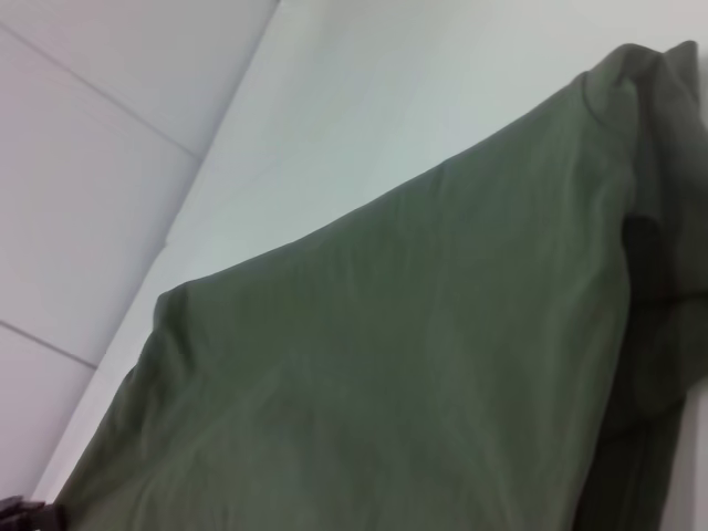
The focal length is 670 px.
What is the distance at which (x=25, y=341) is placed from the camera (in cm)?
91.2

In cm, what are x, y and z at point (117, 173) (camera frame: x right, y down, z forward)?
(-37.6, -14.9, 104.5)

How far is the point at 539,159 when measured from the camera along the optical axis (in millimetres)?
323

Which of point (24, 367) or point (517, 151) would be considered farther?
point (24, 367)

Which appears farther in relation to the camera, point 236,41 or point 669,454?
point 236,41

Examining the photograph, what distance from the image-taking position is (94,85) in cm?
105.3

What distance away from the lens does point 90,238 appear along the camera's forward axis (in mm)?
995

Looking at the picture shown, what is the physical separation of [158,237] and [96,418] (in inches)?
13.60

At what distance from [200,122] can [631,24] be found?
913 millimetres

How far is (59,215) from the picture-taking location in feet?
3.205

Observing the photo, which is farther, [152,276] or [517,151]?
[152,276]

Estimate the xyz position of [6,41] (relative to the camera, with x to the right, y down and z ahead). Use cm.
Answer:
(-51.5, -33.1, 98.2)

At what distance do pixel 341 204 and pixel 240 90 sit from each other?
710 mm

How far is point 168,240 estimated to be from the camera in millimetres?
1008

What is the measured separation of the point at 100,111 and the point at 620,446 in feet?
3.258

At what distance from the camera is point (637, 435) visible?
0.812ft

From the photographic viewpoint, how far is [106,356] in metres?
0.938
